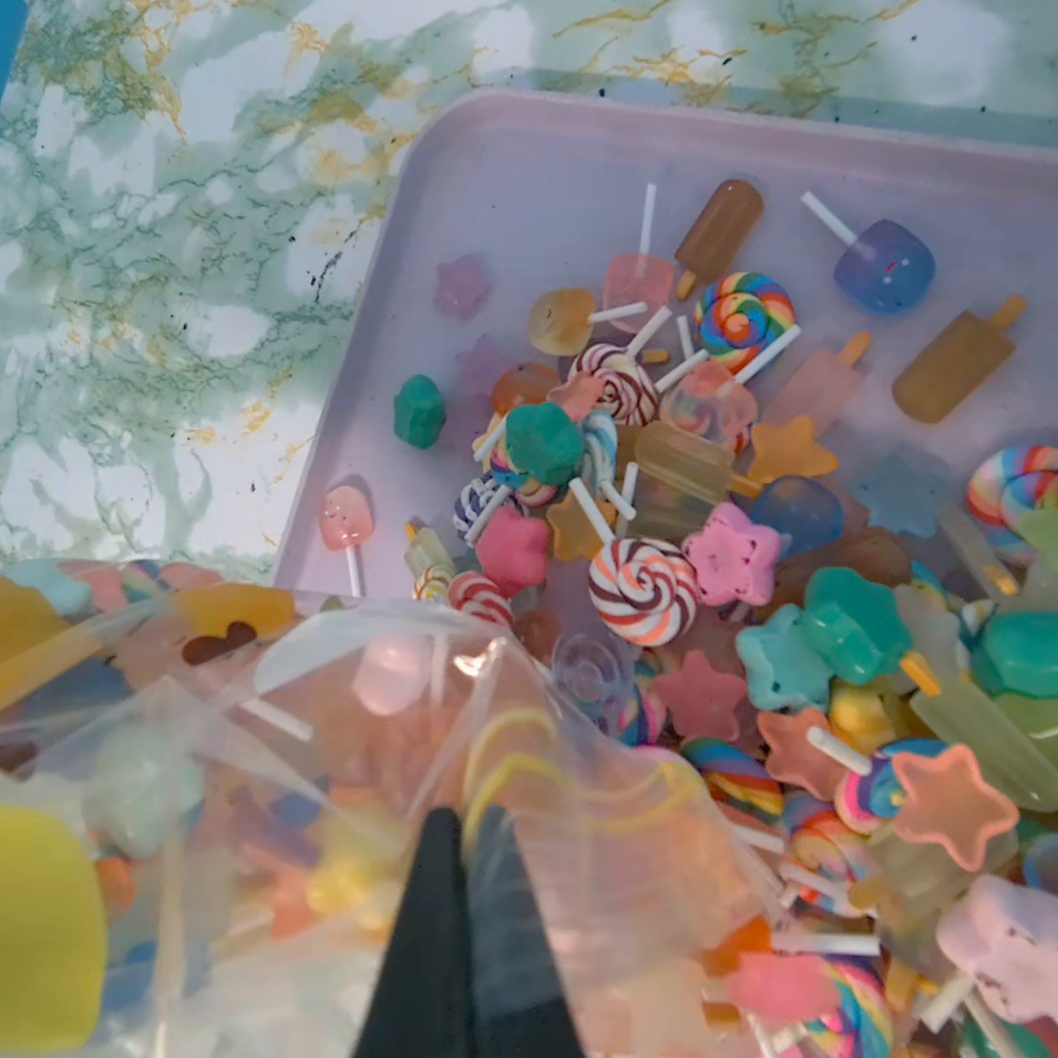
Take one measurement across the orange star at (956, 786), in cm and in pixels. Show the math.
Physical span ~ 1.9 cm
Opposite edges: (929, 844), (973, 752)
Apparent span = sqrt((973 - 929)**2 + (844 - 752)**2) = 102 px
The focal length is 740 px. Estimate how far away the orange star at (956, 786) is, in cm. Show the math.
Distance = focal length * physical span / apparent span = 740 * 1.9 / 102 = 13.8 cm
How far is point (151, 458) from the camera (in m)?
0.341
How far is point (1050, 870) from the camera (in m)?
0.136
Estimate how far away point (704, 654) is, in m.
0.181
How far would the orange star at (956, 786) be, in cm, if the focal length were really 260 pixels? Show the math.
Distance = focal length * physical span / apparent span = 260 * 1.9 / 102 = 4.8 cm
